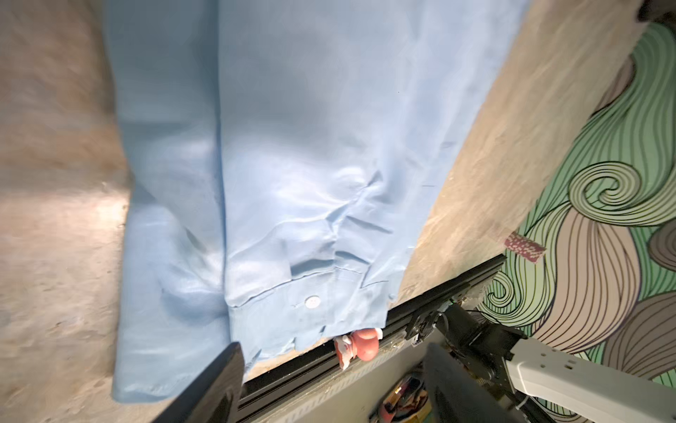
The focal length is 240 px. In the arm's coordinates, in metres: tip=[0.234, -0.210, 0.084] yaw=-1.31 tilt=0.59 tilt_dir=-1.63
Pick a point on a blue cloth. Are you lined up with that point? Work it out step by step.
Blue cloth: pixel (296, 112)
Going straight down, the gripper lands at: (270, 250)
Error right in the picture ≈ 0.022 m
Error up in the picture ≈ 0.069 m
Picture right, in the arm's axes = (cos(yaw), sin(yaw)) = (cos(-1.31), sin(-1.31)) = (0.258, -0.966)
Picture up, in the arm's axes = (-sin(yaw), cos(yaw)) = (0.966, 0.258)
Move = error right × picture right + error up × picture up = 0.022 × (0.258, -0.966) + 0.069 × (0.966, 0.258) = (0.072, -0.003) m
Target = tip + move = (0.234, -0.210) + (0.072, -0.003) = (0.306, -0.213) m
Distance to move = √(0.072² + (-0.003)²) = 0.072 m
Lined up (within 0.02 m)? 0.072 ≥ 0.02, so no
